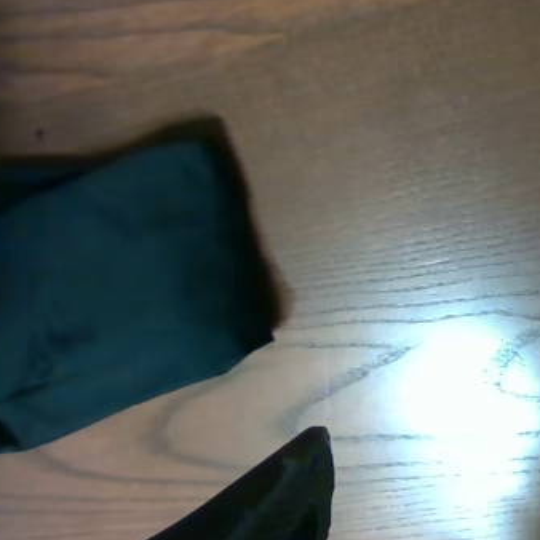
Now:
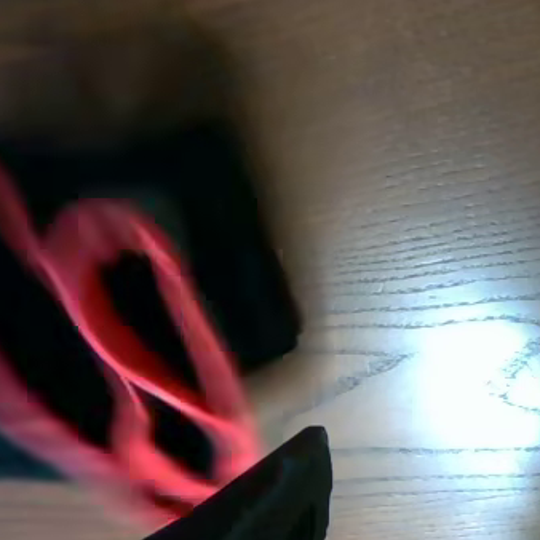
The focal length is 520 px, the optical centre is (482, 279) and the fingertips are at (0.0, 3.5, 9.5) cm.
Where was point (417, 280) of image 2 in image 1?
[420, 279]
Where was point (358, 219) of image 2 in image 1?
[368, 226]
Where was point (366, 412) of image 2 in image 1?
[374, 401]
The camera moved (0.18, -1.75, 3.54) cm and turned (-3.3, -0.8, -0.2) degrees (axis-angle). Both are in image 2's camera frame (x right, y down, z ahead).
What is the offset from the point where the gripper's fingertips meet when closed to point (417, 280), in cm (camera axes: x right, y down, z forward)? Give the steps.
Same point in image 1: (420, 279)
Lens distortion: small
Without the rotation = (420, 279) rotated by (3.3, 0.8, 0.2) degrees = (427, 249)
Parallax in y = 249 - 280 = -31 px
Pixels from centre = 249 - 279 = -30 px
Depth = (focal length * move down - pixels from centre * move ahead) / parallax = (520 * (-1.75) - (-30) * 3.54) / (-31) = (-910 - (-106.2)) / (-31) = -803.8 / (-31) = 25.9 cm
Right of the camera = (x - centre x) * depth / focal length = (417 - 482) * 25.9 / 520 = -3.2 cm
Down from the camera = (y - centre y) * depth / focal length = (280 - 279) * 25.9 / 520 = 0.0 cm
From the fingertips = (right, down, depth) - fingertips = (-3.2, 0.0, 25.9) - (0.0, 3.5, 9.5) = (-3.2, -3.5, 16.4) cm
If I closed now, would that point be between the fingertips? no
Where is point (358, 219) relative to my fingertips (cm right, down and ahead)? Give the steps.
Same point in image 1: (368, 226)
Lens distortion: small
Without the rotation = (368, 226) rotated by (3.3, 0.8, 0.2) degrees = (375, 195)
Parallax in y = 195 - 219 = -24 px
Pixels from centre = 195 - 279 = -84 px
Depth = (focal length * move down - pixels from centre * move ahead) / parallax = (520 * (-1.75) - (-84) * 3.54) / (-24) = (-910 - (-297.36)) / (-24) = -612.64 / (-24) = 25.5 cm
Right of the camera = (x - centre x) * depth / focal length = (358 - 482) * 25.5 / 520 = -6.1 cm
Down from the camera = (y - centre y) * depth / focal length = (219 - 279) * 25.5 / 520 = -2.9 cm
From the fingertips = (right, down, depth) - fingertips = (-6.1, -2.9, 25.5) - (0.0, 3.5, 9.5) = (-6.1, -6.4, 16.0) cm
If I closed now, would that point be between the fingertips? no
